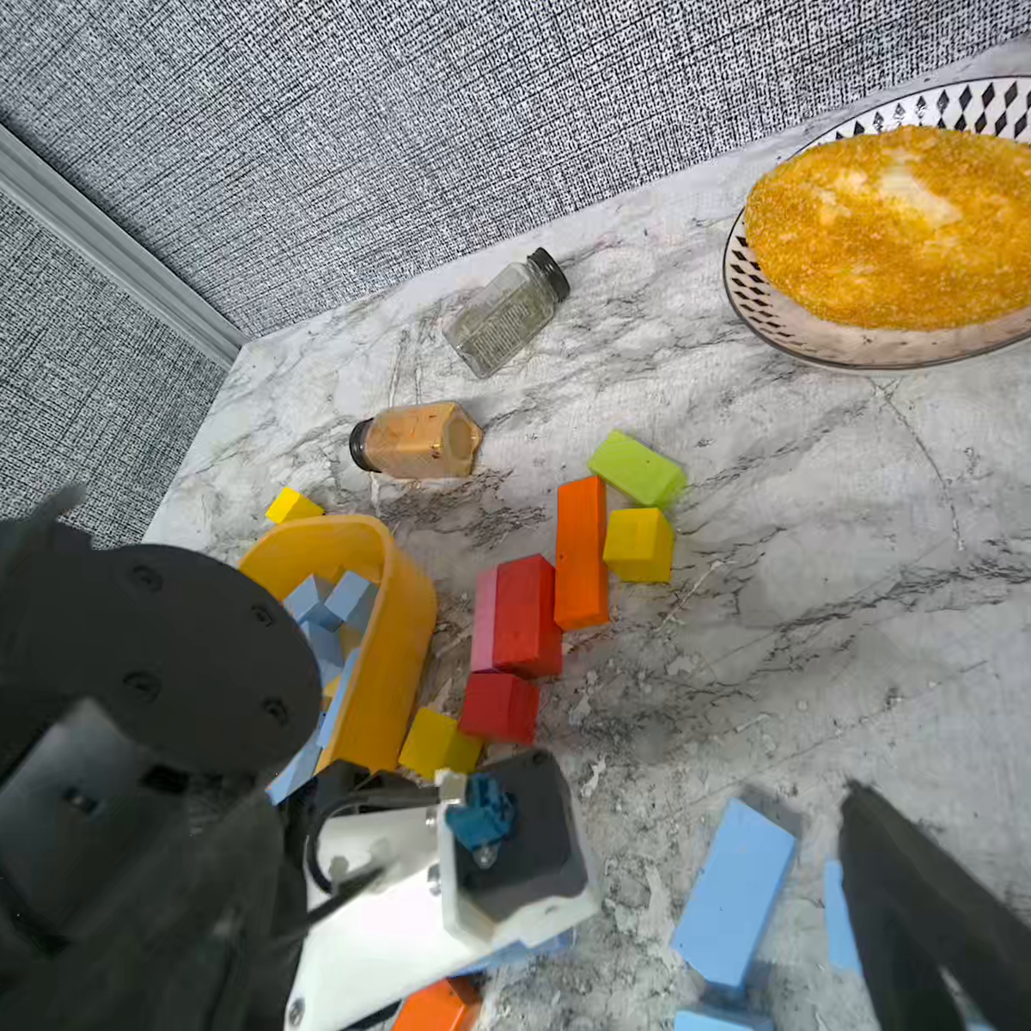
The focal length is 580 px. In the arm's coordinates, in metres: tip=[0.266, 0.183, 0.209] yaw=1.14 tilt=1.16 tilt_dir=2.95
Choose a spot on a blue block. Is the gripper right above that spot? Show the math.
Blue block: pixel (749, 857)
Going straight down, the gripper lands at: (790, 908)
Error right in the picture ≈ -0.010 m
Error up in the picture ≈ 0.016 m
Picture right, in the arm's axes = (cos(yaw), sin(yaw)) = (cos(1.14), sin(1.14)) = (0.418, 0.909)
Picture up, in the arm's axes = (-sin(yaw), cos(yaw)) = (-0.909, 0.418)
Move = error right × picture right + error up × picture up = -0.010 × (0.418, 0.909) + 0.016 × (-0.909, 0.418) = (-0.019, -0.002) m
Target = tip + move = (0.266, 0.183) + (-0.019, -0.002) = (0.247, 0.181) m
Distance to move = √((-0.019)² + (-0.002)²) = 0.019 m
Lined up (within 0.02 m)? 0.019 < 0.02, so yes
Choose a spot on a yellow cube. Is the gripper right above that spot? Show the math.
Yellow cube: pixel (641, 531)
Going straight down, the gripper lands at: (790, 908)
Error right in the picture ≈ -0.038 m
Error up in the picture ≈ 0.162 m
Picture right, in the arm's axes = (cos(yaw), sin(yaw)) = (cos(1.14), sin(1.14)) = (0.418, 0.909)
Picture up, in the arm's axes = (-sin(yaw), cos(yaw)) = (-0.909, 0.418)
Move = error right × picture right + error up × picture up = -0.038 × (0.418, 0.909) + 0.162 × (-0.909, 0.418) = (-0.163, 0.033) m
Target = tip + move = (0.266, 0.183) + (-0.163, 0.033) = (0.103, 0.216) m
Distance to move = √((-0.163)² + 0.033²) = 0.166 m
Lined up (within 0.02 m)? 0.166 ≥ 0.02, so no
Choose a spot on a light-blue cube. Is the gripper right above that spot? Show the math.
Light-blue cube: pixel (354, 592)
Going straight down, the gripper lands at: (790, 908)
Error right in the picture ≈ -0.250 m
Error up in the picture ≈ 0.175 m
Picture right, in the arm's axes = (cos(yaw), sin(yaw)) = (cos(1.14), sin(1.14)) = (0.418, 0.909)
Picture up, in the arm's axes = (-sin(yaw), cos(yaw)) = (-0.909, 0.418)
Move = error right × picture right + error up × picture up = -0.250 × (0.418, 0.909) + 0.175 × (-0.909, 0.418) = (-0.264, -0.154) m
Target = tip + move = (0.266, 0.183) + (-0.264, -0.154) = (0.002, 0.029) m
Distance to move = √((-0.264)² + (-0.154)²) = 0.306 m
Lined up (within 0.02 m)? 0.306 ≥ 0.02, so no
